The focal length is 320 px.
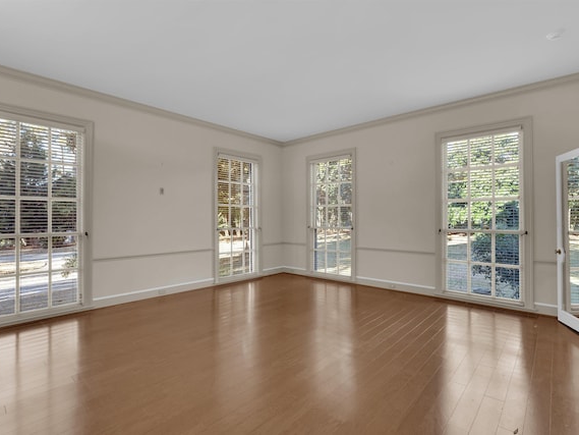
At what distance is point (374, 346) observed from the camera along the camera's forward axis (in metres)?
3.18

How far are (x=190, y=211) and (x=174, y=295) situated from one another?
4.83 feet

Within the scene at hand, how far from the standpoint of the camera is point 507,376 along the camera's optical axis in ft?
8.56

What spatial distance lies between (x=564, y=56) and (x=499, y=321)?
3117 millimetres

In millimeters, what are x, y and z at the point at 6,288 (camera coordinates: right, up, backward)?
(-3425, -861, -3707)

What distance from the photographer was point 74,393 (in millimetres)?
2266

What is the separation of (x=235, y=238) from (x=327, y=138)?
2827 millimetres

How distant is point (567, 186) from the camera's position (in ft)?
12.7

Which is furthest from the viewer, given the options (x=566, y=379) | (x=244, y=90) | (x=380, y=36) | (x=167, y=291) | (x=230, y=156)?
(x=230, y=156)

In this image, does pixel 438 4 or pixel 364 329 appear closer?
pixel 438 4

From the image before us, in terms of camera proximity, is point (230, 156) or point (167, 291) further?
point (230, 156)

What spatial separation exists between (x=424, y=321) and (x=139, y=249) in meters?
4.19

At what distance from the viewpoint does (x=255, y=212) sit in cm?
683

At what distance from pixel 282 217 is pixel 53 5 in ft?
18.1

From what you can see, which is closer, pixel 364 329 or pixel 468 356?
pixel 468 356

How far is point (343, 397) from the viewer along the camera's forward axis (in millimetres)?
2257

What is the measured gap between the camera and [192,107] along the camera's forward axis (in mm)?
5057

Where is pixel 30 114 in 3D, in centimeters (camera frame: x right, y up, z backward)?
(-324, 128, -384)

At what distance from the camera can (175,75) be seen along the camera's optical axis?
3932 mm

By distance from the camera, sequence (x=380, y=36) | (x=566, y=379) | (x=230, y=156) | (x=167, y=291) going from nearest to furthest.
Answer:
(x=566, y=379) → (x=380, y=36) → (x=167, y=291) → (x=230, y=156)

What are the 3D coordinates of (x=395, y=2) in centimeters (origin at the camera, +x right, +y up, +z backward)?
(87, 178, -266)

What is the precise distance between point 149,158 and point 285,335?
352 centimetres

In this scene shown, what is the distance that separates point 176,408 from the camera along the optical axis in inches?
83.3
